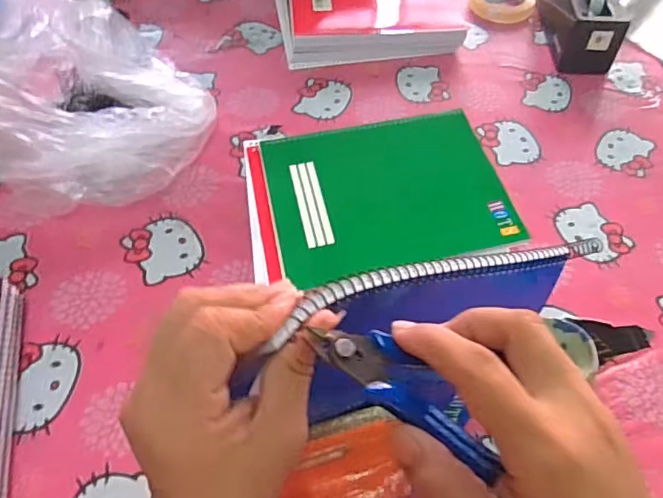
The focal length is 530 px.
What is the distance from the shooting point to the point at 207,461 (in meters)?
0.215

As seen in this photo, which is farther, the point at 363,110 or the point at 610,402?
the point at 363,110

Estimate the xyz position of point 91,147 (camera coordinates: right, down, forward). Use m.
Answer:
(-0.249, -0.109, 0.582)

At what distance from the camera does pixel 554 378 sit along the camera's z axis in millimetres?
209

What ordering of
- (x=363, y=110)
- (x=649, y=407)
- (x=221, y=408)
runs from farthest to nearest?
(x=363, y=110), (x=649, y=407), (x=221, y=408)

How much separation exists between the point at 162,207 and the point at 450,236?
12.78 inches

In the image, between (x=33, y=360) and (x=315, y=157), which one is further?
(x=315, y=157)

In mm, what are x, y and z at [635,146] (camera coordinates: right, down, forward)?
(403, -135, 660)

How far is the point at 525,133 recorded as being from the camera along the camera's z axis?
0.676 m

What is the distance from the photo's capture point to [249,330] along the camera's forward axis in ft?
0.719

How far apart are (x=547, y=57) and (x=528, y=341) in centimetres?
69.8

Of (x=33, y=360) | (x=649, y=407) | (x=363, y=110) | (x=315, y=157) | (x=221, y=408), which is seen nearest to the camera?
(x=221, y=408)

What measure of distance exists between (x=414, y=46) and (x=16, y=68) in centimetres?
52.0

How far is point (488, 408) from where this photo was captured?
0.201 meters

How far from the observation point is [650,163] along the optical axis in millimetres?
646

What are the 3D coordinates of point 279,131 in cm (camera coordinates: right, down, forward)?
(-6.5, -15.2, 68.6)

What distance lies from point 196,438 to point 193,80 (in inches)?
22.08

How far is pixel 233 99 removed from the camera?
0.725 meters

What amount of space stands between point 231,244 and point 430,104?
0.333 m

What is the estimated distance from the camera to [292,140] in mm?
615

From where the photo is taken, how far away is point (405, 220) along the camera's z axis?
1.838ft

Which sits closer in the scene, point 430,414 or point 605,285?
point 430,414

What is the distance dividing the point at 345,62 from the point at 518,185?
0.315m
